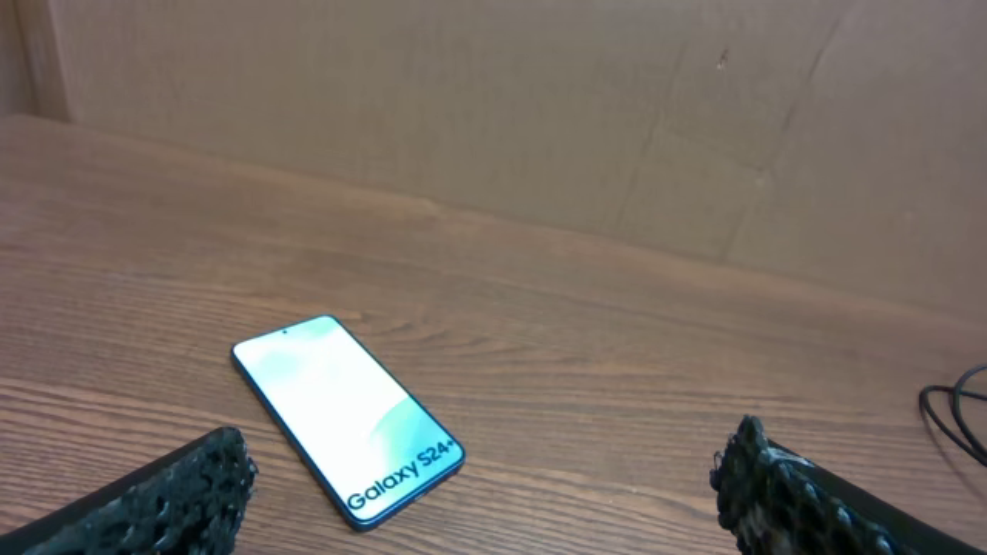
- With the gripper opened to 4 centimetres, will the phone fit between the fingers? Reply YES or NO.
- NO
